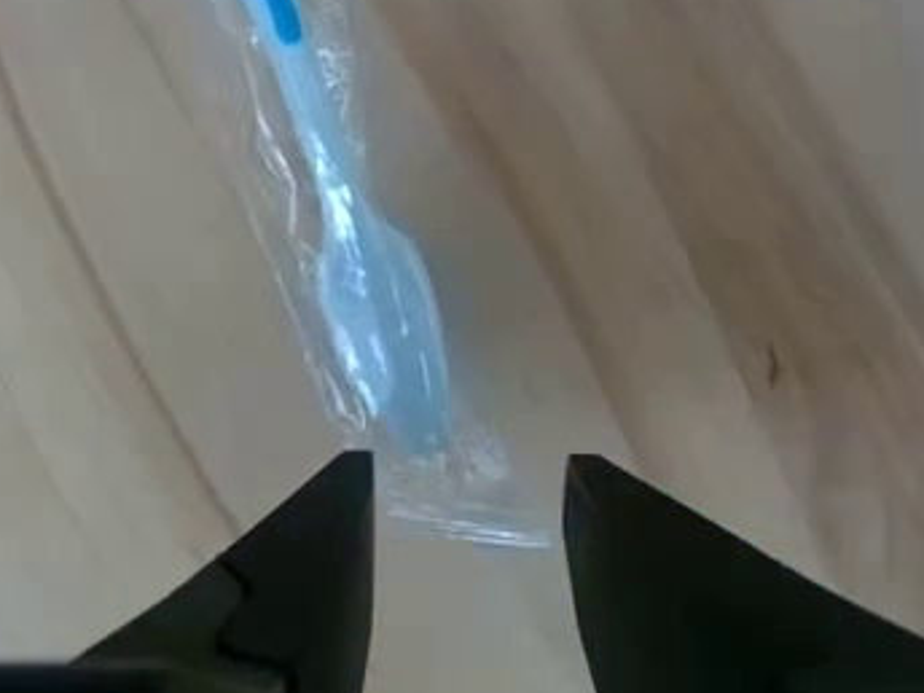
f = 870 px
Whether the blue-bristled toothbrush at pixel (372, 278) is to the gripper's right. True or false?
False.
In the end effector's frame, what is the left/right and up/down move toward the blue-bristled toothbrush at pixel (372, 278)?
Left 0.013 meters / up 0.021 meters.
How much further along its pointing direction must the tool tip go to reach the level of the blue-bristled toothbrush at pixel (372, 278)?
0.022 meters.
